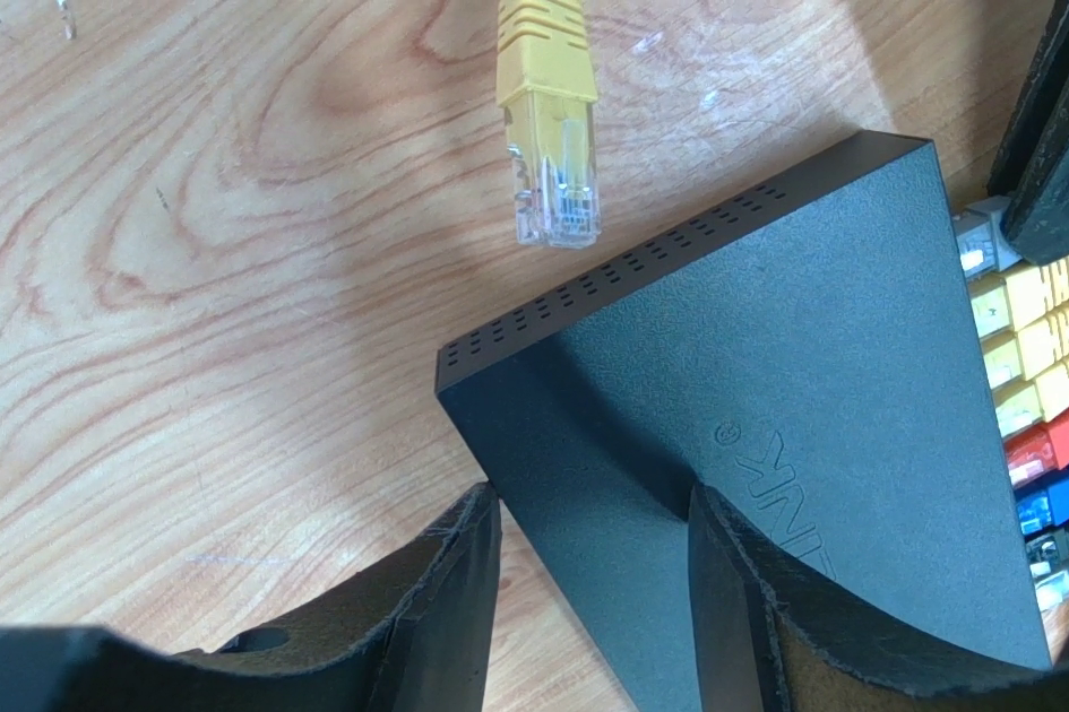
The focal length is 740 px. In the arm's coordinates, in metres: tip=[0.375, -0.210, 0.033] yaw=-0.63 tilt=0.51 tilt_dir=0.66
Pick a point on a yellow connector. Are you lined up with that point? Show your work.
Yellow connector: at (545, 66)
Going straight down, the gripper lands at: (594, 507)
Error right in the image ≈ -0.009 m
Error up in the image ≈ 0.080 m
Image right, in the arm's axes = (cos(yaw), sin(yaw)) = (cos(-0.63), sin(-0.63)) = (0.808, -0.589)
Image up, in the arm's axes = (-sin(yaw), cos(yaw)) = (0.589, 0.808)
Move = error right * image right + error up * image up = -0.009 * (0.808, -0.589) + 0.080 * (0.589, 0.808) = (0.040, 0.070) m
Goal = tip + move = (0.375, -0.210) + (0.040, 0.070) = (0.415, -0.140) m
Distance to move = sqrt(0.040^2 + 0.070^2) = 0.081 m
Lined up (within 0.02 m)? 0.081 >= 0.02, so no
